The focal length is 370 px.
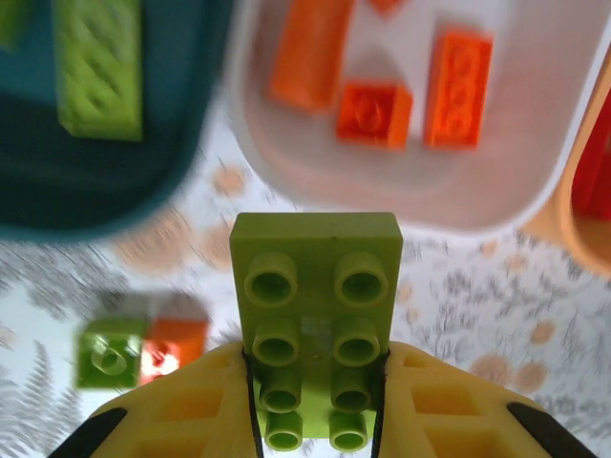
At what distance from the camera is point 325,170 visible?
215mm

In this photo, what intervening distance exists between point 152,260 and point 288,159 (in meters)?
0.095

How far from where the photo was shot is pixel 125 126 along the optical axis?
17.5cm

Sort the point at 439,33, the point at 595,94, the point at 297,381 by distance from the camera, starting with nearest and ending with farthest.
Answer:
1. the point at 297,381
2. the point at 595,94
3. the point at 439,33

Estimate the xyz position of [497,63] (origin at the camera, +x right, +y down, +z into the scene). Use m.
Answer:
(0.113, -0.100, 0.221)

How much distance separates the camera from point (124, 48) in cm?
17.0

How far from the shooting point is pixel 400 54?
21.3cm

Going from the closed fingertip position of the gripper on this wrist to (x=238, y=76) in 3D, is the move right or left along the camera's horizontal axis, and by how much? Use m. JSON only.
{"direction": "left", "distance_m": 0.028}

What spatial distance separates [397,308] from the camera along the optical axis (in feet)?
0.822

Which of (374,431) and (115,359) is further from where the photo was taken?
(115,359)

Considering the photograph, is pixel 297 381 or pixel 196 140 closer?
pixel 297 381

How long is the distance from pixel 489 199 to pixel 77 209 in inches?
7.93

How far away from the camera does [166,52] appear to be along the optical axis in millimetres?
183

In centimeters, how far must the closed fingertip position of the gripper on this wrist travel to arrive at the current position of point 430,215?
12.5

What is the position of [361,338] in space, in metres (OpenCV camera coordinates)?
(0.011, 0.022, 0.076)

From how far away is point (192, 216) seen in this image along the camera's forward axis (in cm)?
20.7

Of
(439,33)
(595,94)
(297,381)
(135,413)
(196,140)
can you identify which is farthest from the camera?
(439,33)

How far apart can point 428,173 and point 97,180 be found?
7.28 inches

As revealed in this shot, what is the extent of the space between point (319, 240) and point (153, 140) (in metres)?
0.150

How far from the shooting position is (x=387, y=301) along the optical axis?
7.6 centimetres

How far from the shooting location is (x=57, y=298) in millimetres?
200

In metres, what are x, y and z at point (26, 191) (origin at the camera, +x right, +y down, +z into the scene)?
(-0.127, -0.017, 0.165)

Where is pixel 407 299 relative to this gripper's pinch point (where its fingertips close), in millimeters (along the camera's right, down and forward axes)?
(65, 13, 157)

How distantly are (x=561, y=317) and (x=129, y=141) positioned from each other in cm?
32.5

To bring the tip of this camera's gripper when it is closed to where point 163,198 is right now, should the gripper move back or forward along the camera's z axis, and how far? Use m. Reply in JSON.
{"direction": "forward", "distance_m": 0.047}

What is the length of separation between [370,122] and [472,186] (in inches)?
2.87
